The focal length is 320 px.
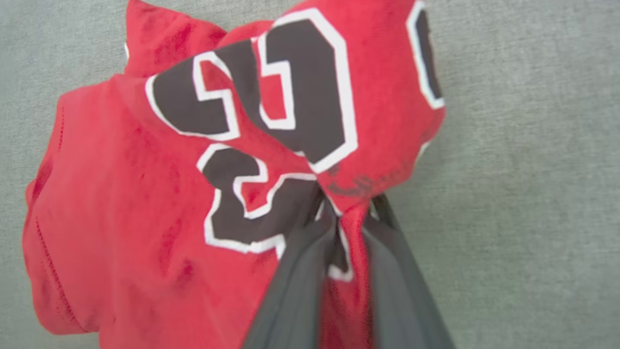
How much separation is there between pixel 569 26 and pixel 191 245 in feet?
0.629

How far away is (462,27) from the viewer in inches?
5.53

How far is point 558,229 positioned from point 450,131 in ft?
0.202

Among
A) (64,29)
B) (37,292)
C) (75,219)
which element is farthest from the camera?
(64,29)

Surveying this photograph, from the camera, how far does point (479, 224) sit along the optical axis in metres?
0.133

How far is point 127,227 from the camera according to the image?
0.473 ft

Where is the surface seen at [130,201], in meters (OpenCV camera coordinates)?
(-0.077, 0.012, 0.143)

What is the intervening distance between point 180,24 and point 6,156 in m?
0.168

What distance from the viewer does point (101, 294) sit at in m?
0.172

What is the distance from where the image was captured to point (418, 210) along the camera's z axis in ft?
0.464

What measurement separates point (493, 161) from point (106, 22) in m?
0.250

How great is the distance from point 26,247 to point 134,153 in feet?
0.330

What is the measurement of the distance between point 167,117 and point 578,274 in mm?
180

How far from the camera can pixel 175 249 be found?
13.9cm

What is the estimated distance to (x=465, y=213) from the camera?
0.135 meters

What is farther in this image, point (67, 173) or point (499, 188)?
point (67, 173)

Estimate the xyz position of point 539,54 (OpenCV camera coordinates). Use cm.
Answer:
(10.4, -5.4, 12.9)

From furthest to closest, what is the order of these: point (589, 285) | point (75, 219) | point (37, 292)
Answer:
point (37, 292), point (75, 219), point (589, 285)

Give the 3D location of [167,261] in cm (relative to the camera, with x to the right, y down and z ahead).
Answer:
(-6.0, 3.7, 14.1)

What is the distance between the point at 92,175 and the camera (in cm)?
15.2

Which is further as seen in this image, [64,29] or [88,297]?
[64,29]

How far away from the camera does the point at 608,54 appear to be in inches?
4.71

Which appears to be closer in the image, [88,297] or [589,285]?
[589,285]
